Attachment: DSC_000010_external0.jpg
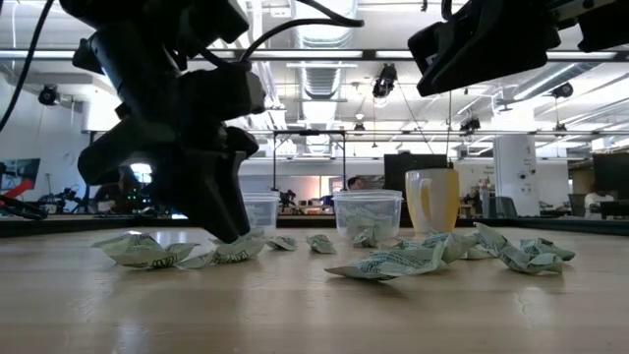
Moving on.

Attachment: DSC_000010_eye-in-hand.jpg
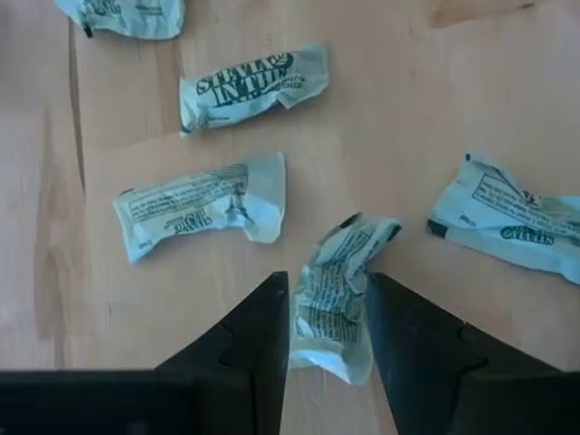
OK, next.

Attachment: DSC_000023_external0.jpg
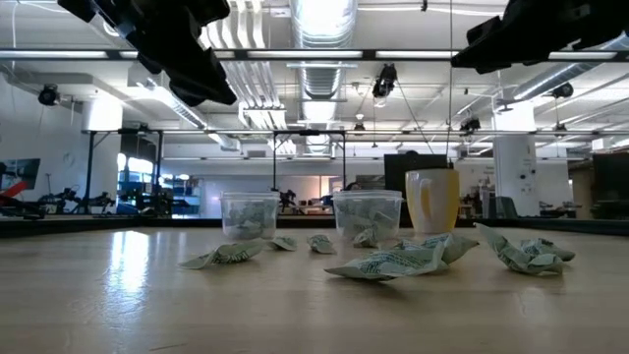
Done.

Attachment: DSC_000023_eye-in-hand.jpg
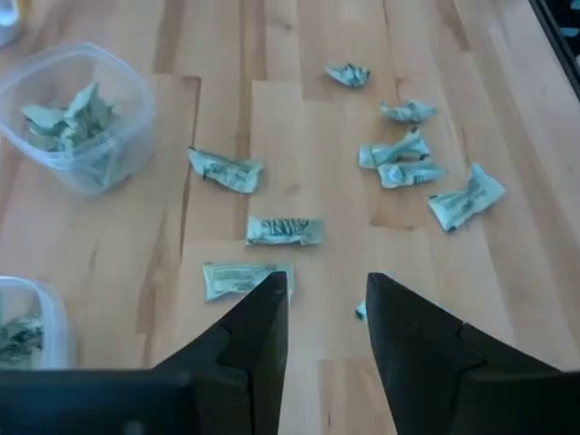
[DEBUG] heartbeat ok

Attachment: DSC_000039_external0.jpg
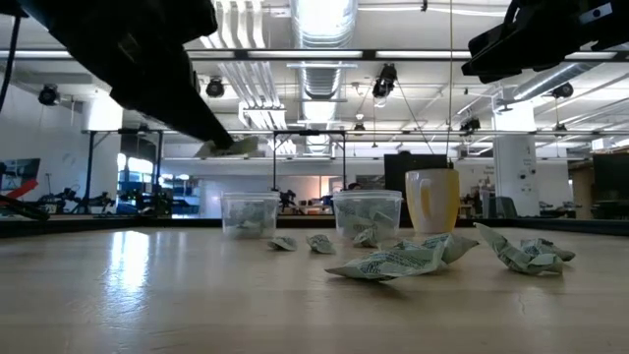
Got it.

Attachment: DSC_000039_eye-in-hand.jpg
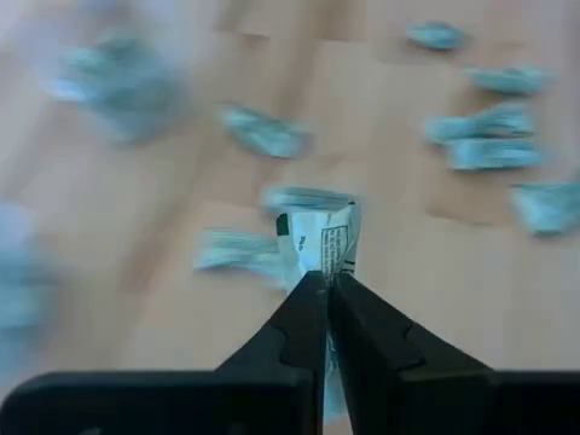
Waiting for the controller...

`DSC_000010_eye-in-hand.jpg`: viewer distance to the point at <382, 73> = 0.13 m
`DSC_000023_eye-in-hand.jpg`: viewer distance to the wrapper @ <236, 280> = 0.25 m
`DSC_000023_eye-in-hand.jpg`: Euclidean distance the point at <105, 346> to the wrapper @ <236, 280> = 0.08 m
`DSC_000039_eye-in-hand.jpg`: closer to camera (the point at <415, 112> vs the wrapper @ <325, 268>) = the wrapper @ <325, 268>
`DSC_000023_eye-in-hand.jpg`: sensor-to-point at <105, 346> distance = 0.23 m
